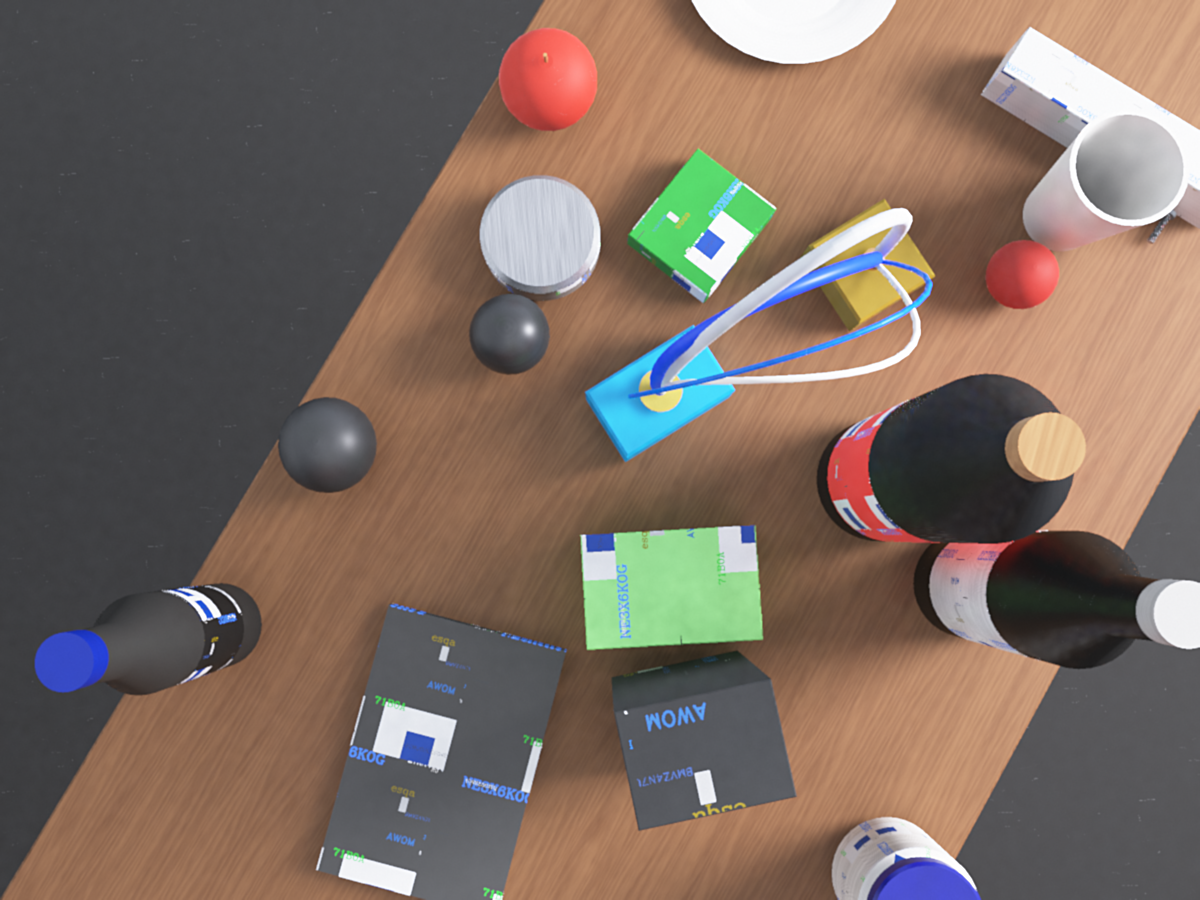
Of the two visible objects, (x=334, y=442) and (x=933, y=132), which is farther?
(x=933, y=132)

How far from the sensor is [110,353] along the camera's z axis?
155.5 centimetres

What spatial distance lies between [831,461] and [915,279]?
0.472 feet

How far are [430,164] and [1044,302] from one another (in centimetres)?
99.8

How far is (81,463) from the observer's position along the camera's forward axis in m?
1.54

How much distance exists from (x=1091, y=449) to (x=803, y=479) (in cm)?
21.0

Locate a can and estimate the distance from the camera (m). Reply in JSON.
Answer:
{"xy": [540, 237], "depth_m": 0.779}

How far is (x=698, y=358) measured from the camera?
76.2cm

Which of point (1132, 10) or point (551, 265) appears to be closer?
point (551, 265)

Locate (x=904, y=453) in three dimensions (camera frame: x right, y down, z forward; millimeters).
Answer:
(157, 2, 570)

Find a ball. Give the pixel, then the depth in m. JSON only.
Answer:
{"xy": [1022, 274], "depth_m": 0.765}

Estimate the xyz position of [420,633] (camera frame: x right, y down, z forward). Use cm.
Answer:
(-12.7, 12.9, 78.0)

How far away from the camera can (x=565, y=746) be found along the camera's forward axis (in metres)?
0.79

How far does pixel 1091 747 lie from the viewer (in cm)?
151.3

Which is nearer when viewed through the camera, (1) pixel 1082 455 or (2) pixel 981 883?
(1) pixel 1082 455

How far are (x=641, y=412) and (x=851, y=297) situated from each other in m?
0.17

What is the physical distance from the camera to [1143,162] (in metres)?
0.74

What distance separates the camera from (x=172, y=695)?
0.79 metres

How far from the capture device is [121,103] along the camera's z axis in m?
1.58
